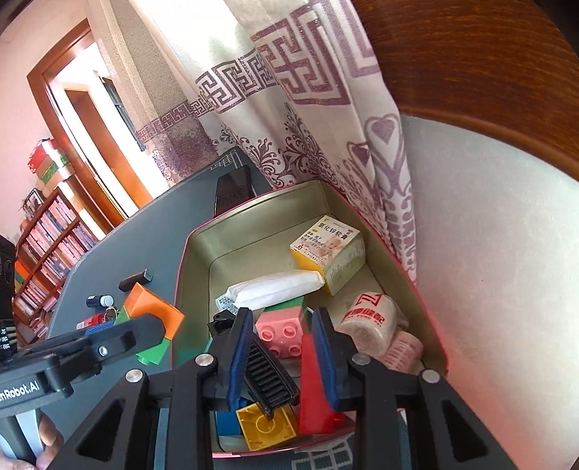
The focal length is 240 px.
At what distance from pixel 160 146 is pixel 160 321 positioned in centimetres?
66.3

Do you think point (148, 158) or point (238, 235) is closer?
point (238, 235)

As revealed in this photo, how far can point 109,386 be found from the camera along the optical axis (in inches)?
8.20

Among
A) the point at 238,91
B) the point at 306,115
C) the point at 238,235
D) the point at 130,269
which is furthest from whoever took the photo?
the point at 130,269

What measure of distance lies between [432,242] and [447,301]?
1.96 inches

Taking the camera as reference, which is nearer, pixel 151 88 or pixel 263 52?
pixel 263 52

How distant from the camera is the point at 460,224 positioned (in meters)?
0.104

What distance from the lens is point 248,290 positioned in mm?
176

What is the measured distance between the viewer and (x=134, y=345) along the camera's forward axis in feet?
0.315

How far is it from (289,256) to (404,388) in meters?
0.215

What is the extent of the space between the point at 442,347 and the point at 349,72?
14.2 cm

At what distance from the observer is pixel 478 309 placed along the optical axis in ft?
0.356

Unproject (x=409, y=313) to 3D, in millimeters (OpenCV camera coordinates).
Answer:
(88, 55, 150)

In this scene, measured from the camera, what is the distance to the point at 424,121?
9.2 centimetres

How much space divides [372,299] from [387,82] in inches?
5.35

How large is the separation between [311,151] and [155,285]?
305 mm

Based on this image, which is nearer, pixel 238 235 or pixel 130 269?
pixel 238 235

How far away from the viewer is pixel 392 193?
0.118 m

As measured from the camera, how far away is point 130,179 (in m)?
2.061

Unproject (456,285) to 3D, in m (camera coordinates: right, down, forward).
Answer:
(0.110, 0.031, 0.126)

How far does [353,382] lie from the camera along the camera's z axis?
69 millimetres

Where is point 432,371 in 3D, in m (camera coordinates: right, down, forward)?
(0.053, 0.048, 0.065)

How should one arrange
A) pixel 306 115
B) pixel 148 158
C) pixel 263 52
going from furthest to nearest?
1. pixel 148 158
2. pixel 306 115
3. pixel 263 52
